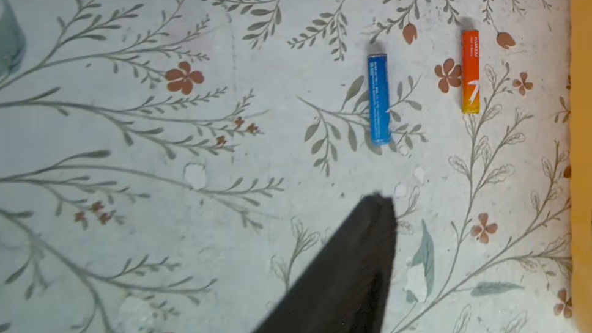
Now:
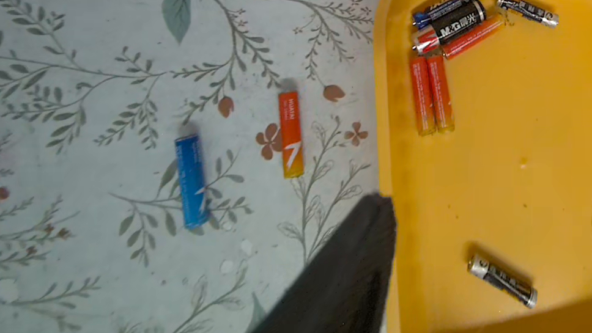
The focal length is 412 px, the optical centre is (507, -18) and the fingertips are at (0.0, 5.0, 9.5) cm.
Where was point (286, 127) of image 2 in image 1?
[469, 63]
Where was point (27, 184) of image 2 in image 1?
[222, 72]
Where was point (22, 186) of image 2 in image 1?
[217, 73]
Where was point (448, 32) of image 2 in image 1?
out of view
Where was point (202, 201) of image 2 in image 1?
[389, 121]
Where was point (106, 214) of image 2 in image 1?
[293, 117]
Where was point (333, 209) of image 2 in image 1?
[498, 152]
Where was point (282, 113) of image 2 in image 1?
[465, 49]
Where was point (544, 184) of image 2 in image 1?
out of view
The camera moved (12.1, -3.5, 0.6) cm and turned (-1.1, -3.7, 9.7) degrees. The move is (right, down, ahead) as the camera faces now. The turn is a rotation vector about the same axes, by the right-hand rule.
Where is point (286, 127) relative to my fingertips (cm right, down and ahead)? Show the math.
In image 1: (469, 63)
Lens distortion: small
Without the rotation = (469, 63) rotated by (1.1, 3.7, -9.7) degrees = (509, 58)
Parallax in x = 509 - 286 = 223 px
Pixels from centre = 509 - 507 = 2 px
Depth = (focal length * move right - pixels from centre * move ahead) / parallax = (412 * 12.1 - 2 * 0.6) / 223 = (4985.2 - 1.2) / 223 = 4984 / 223 = 22.3 cm
Right of the camera: about -11.9 cm
Down from the camera: about 7.4 cm
From the fingertips = (right, down, depth) - fingertips = (-11.9, 7.4, 22.3) - (0.0, 5.0, 9.5) = (-11.9, 2.4, 12.8) cm
Between the fingers? no
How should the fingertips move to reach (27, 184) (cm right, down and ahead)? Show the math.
In image 1: (222, 72)
Lens distortion: small
Without the rotation = (222, 72) rotated by (1.1, 3.7, -9.7) degrees = (278, 103)
Parallax in x = 278 - 27 = 251 px
Pixels from centre = 278 - 507 = -229 px
Depth = (focal length * move right - pixels from centre * move ahead) / parallax = (412 * 12.1 - (-229) * 0.6) / 251 = (4985.2 - (-137.4)) / 251 = 5122.6 / 251 = 20.4 cm
Right of the camera: about -23.9 cm
Down from the camera: about 9.4 cm
From the fingertips = (right, down, depth) - fingertips = (-23.9, 9.4, 20.4) - (0.0, 5.0, 9.5) = (-23.9, 4.4, 10.9) cm
Between the fingers? no
